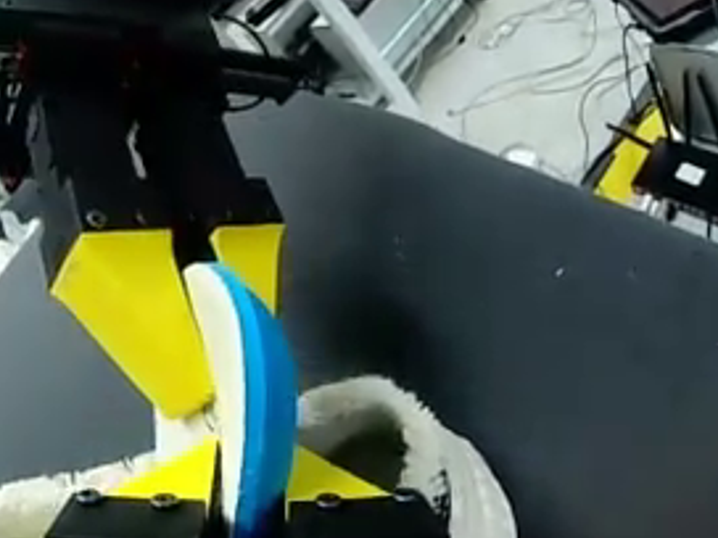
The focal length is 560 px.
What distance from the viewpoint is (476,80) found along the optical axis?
1555mm

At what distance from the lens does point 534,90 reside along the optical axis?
138.6 cm

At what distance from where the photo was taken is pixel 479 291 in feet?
0.609

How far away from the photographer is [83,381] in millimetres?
306

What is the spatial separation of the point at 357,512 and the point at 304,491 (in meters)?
0.013

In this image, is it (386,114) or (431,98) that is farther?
(431,98)

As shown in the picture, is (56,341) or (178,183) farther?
(56,341)

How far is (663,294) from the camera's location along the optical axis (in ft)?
0.475

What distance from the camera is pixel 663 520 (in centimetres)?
11.1

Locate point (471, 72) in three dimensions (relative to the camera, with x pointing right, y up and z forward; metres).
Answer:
(0.354, 0.580, 1.587)

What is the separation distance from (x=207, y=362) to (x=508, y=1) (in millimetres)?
1895

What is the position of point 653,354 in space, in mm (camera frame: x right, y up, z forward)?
(82, -24, 137)

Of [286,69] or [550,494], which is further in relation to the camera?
[286,69]

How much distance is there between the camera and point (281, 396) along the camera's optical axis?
103mm

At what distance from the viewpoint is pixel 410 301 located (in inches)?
7.91

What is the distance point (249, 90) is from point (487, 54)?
1.589m

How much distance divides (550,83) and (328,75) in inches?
30.92

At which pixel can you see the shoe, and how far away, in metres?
(457, 468), 0.123 metres

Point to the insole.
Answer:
(252,388)
